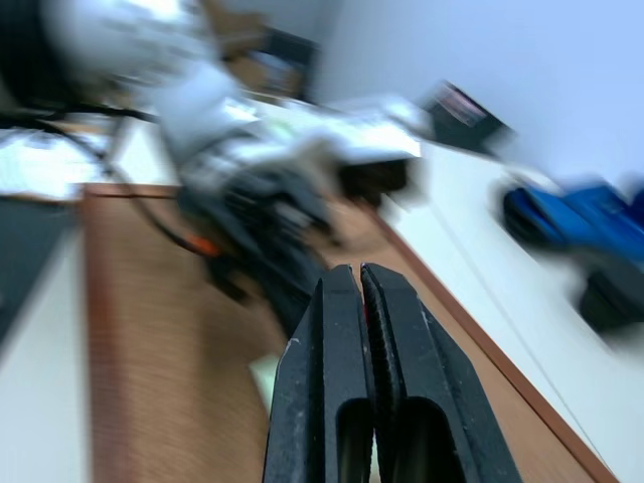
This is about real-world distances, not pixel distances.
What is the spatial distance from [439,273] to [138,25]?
1.078ft

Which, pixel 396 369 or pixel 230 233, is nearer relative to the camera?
pixel 396 369

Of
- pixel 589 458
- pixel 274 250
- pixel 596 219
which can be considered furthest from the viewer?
pixel 596 219

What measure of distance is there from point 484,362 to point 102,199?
32.4 centimetres

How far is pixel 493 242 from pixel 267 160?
394 millimetres

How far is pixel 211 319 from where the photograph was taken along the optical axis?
9.92 inches

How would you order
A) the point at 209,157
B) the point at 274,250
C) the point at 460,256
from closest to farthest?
the point at 274,250, the point at 209,157, the point at 460,256

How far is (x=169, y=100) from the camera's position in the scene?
221mm

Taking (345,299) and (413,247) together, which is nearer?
(345,299)

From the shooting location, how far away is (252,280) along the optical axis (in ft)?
0.62

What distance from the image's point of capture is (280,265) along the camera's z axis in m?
0.18

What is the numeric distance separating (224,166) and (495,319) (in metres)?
0.29

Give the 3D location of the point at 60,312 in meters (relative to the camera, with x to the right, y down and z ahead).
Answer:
(-0.158, 0.045, 0.239)

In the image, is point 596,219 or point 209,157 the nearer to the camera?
point 209,157

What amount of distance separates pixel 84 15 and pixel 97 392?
191 mm

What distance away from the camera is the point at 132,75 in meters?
0.22

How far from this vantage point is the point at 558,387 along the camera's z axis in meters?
0.32

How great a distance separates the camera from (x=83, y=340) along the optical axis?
22.9cm

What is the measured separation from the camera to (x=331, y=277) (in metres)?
0.09

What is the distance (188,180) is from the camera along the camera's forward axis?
0.21 metres

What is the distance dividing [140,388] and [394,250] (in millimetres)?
261

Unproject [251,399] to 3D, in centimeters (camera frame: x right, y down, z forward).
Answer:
(-3.7, 8.9, 21.8)

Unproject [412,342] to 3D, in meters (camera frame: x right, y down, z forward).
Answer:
(0.016, 0.018, 0.067)
